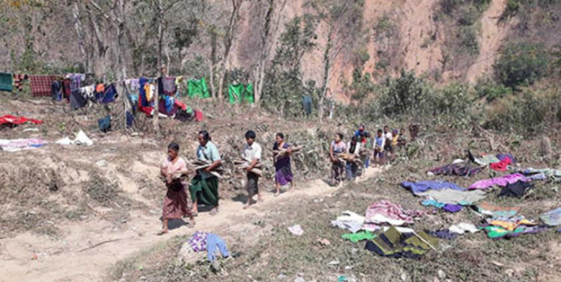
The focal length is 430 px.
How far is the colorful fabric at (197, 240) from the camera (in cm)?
500.8
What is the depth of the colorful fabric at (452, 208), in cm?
739.1
